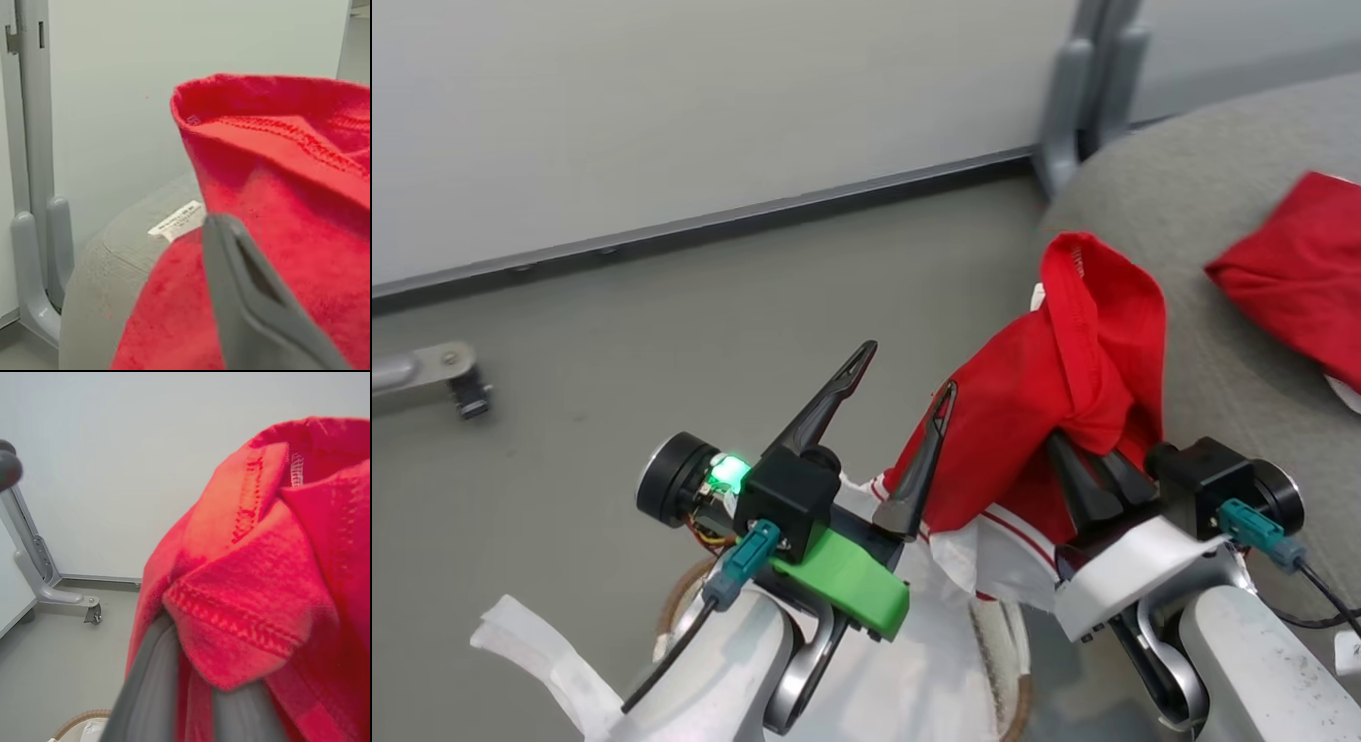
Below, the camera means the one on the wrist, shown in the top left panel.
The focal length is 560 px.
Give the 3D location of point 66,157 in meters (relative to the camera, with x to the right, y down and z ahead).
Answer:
(-0.166, -0.039, 0.795)

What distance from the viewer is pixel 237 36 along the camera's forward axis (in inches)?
41.40

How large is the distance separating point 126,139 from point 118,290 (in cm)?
42.8

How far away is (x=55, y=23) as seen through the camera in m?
0.71

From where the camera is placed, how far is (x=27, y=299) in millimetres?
788

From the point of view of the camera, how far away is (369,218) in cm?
15.4

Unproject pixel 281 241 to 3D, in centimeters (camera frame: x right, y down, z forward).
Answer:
(2.4, 1.5, 15.2)

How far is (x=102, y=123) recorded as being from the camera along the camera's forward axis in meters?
0.83

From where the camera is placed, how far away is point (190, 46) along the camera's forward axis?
0.95 m

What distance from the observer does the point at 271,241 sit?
152 mm

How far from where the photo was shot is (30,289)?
30.86 inches

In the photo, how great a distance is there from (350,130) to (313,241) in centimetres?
4.8

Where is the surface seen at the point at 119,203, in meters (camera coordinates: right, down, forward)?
(-0.105, 0.031, 0.922)

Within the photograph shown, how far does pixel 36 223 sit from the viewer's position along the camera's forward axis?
785 mm
